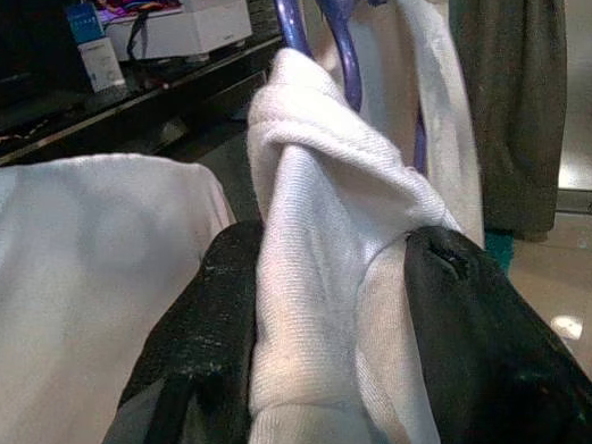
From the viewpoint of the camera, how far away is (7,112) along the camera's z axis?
2.257 ft

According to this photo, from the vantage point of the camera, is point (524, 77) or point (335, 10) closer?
point (335, 10)

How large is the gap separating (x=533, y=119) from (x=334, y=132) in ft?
4.092

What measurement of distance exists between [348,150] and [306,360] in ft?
0.126

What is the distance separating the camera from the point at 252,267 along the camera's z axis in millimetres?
74

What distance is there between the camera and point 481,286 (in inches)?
2.86

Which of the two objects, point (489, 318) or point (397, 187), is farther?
point (397, 187)

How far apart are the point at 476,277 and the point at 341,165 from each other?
0.103 ft

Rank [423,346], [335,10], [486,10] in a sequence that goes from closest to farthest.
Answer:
[423,346], [335,10], [486,10]

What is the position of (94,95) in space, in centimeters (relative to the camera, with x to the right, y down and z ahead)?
(-37.4, -23.6, 86.1)

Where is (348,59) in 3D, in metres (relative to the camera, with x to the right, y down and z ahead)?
(0.014, -0.043, 0.123)

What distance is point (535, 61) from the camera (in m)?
1.089

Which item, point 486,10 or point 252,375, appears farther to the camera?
point 486,10

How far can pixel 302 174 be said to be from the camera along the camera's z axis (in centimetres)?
8.1

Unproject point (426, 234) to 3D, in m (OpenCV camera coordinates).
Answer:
(0.026, 0.002, 0.093)

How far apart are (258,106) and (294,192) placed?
0.071 feet

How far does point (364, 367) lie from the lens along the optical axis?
0.276 feet

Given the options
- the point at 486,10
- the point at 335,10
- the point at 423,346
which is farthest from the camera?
the point at 486,10

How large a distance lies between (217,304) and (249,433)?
0.018 metres

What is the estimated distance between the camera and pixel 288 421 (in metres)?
0.060

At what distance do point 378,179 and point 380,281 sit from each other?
25 mm

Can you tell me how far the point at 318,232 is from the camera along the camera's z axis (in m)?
0.082

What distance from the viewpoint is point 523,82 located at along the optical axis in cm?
112.3
